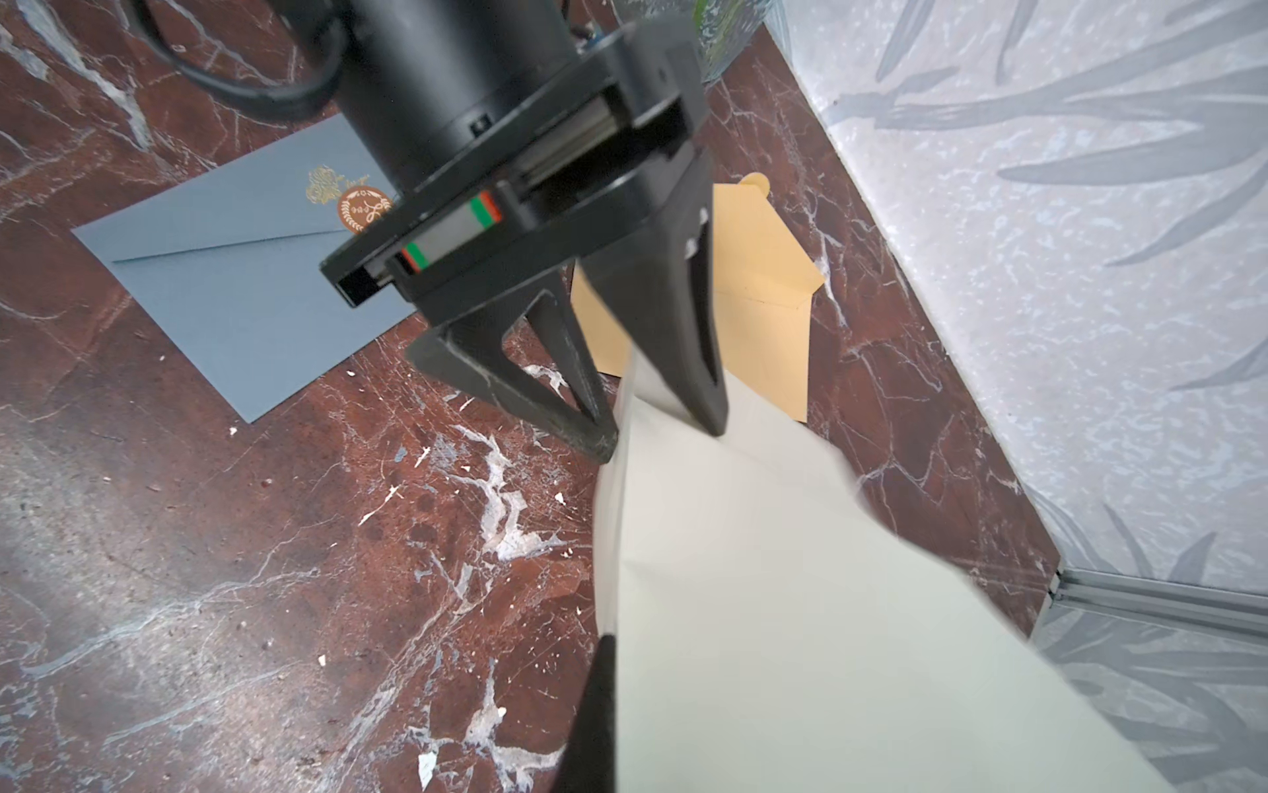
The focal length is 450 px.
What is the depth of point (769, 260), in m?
0.37
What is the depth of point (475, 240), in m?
0.10
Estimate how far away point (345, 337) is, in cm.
25.2
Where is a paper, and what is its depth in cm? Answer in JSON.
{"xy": [768, 279], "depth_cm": 38.7}
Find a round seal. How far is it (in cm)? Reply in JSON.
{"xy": [363, 205], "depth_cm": 26.3}
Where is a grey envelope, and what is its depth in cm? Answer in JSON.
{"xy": [218, 249], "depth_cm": 23.3}
